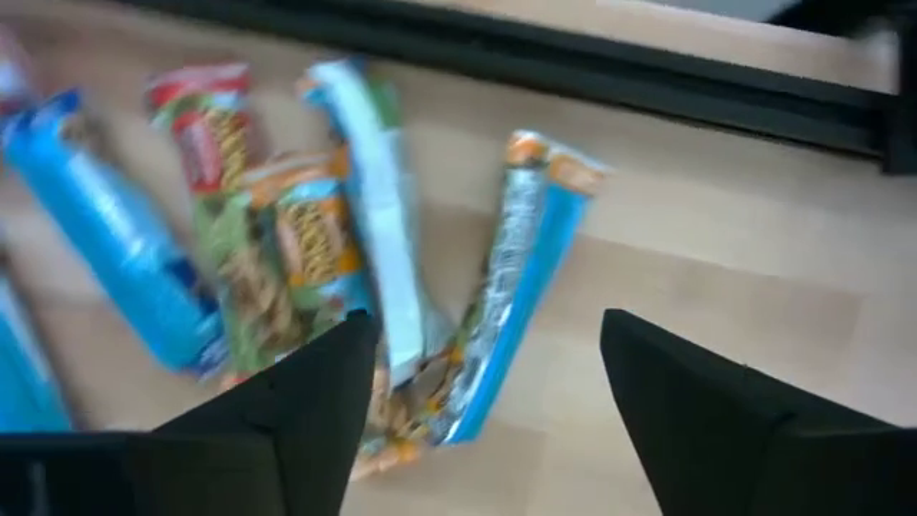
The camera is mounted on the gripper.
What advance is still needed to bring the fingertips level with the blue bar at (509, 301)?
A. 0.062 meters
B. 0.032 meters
A
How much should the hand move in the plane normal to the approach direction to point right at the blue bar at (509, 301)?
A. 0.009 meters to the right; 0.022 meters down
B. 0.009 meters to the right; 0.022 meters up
A
